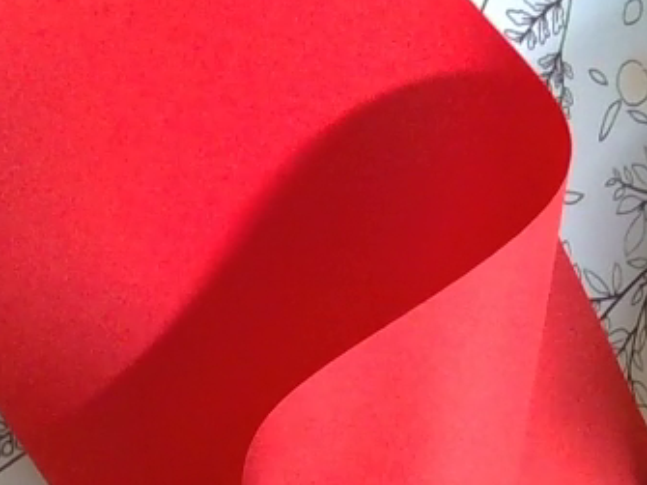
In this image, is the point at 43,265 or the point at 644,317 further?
the point at 644,317

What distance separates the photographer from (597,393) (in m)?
0.15

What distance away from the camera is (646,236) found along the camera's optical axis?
157 millimetres

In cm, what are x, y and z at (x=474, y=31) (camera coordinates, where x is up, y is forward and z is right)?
(3.6, 13.5, 2.5)

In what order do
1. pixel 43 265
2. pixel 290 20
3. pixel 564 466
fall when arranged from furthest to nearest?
1. pixel 564 466
2. pixel 290 20
3. pixel 43 265

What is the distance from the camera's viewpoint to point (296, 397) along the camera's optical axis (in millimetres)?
101

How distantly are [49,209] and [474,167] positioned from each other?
2.70 inches

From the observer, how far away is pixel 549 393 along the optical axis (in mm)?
141

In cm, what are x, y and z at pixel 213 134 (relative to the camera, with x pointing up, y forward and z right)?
(1.6, 11.2, -1.6)

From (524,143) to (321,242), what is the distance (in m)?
0.04

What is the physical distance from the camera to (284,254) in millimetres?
116

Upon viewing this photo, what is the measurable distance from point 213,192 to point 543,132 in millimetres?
59

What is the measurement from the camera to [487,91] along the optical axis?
0.13 m

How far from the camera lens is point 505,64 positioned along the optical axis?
0.446 ft

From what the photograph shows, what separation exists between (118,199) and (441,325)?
0.162 feet

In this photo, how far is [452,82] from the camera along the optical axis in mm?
131

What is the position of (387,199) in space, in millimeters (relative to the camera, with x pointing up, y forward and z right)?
(7, 123, 10)

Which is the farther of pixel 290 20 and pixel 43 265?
pixel 290 20

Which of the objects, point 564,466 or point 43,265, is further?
point 564,466

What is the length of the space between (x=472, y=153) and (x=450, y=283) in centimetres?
2.2

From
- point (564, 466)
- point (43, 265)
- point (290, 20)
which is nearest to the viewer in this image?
point (43, 265)

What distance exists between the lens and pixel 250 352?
111 millimetres

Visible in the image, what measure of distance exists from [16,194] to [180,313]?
2.8 cm
